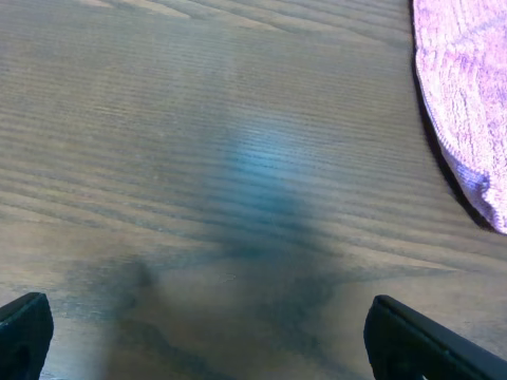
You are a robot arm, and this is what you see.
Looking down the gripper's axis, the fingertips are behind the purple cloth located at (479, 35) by 25 cm.
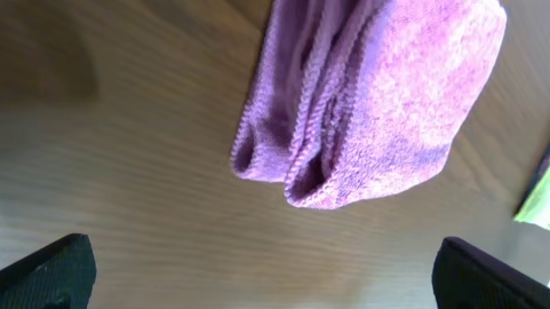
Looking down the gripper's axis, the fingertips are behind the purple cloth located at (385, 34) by 7 cm.
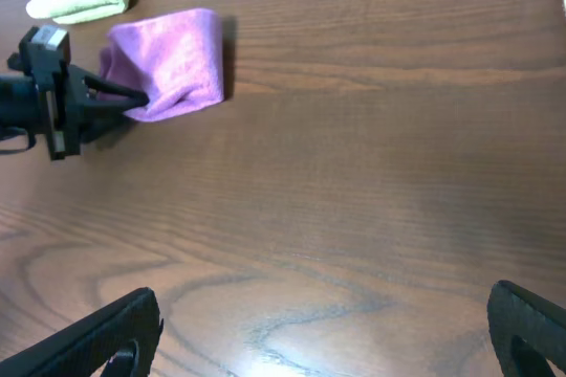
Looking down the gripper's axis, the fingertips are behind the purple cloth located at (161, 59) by 31 cm.
